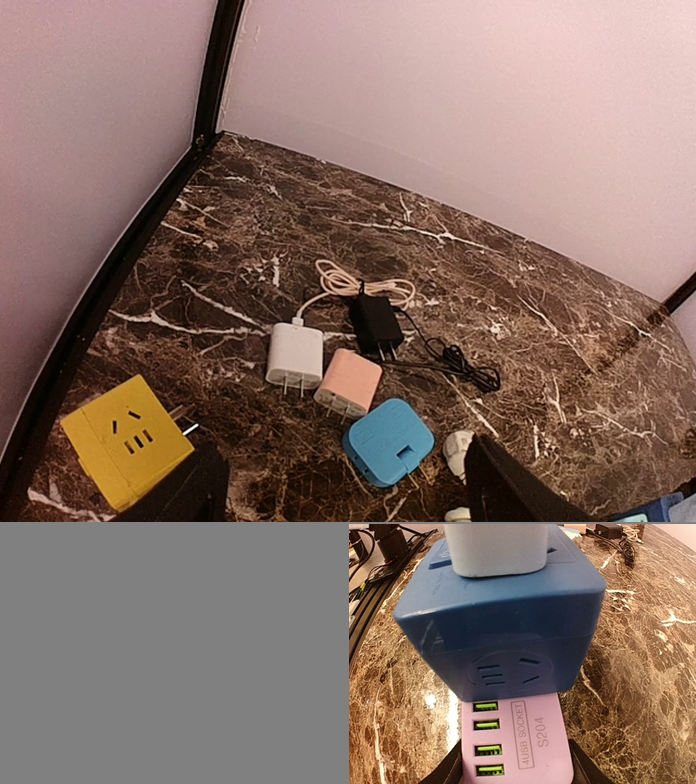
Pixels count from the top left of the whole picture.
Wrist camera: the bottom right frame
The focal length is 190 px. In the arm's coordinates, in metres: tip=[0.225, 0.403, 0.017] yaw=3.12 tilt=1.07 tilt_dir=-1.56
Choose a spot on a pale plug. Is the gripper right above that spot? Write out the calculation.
Pale plug: pixel (496, 546)
Spot straight below the gripper: (518, 748)
Offset right in the image ≈ 0.000 m
Offset up in the image ≈ 0.044 m
Image right, in the arm's axes = (cos(yaw), sin(yaw)) = (cos(3.12), sin(3.12)) = (-1.000, 0.022)
Image up, in the arm's axes = (-sin(yaw), cos(yaw)) = (-0.022, -1.000)
Move = offset right * image right + offset up * image up = 0.000 * (-1.000, 0.022) + 0.044 * (-0.022, -1.000) = (-0.001, -0.044) m
Goal = tip + move = (0.225, 0.403) + (-0.001, -0.044) = (0.224, 0.359) m
Length of the move = sqrt((-0.001)^2 + (-0.044)^2) = 0.044 m
Lined up (within 0.02 m)? 0.044 >= 0.02, so no
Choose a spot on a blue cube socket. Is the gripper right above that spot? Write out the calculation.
Blue cube socket: pixel (501, 627)
Spot straight below the gripper: (518, 748)
Offset right in the image ≈ 0.000 m
Offset up in the image ≈ 0.029 m
Image right, in the arm's axes = (cos(yaw), sin(yaw)) = (cos(3.12), sin(3.12)) = (-1.000, 0.022)
Image up, in the arm's axes = (-sin(yaw), cos(yaw)) = (-0.022, -1.000)
Move = offset right * image right + offset up * image up = 0.000 * (-1.000, 0.022) + 0.029 * (-0.022, -1.000) = (-0.001, -0.029) m
Goal = tip + move = (0.225, 0.403) + (-0.001, -0.029) = (0.224, 0.374) m
Length of the move = sqrt((-0.001)^2 + (-0.029)^2) = 0.029 m
Lined up (within 0.02 m)? 0.029 >= 0.02, so no
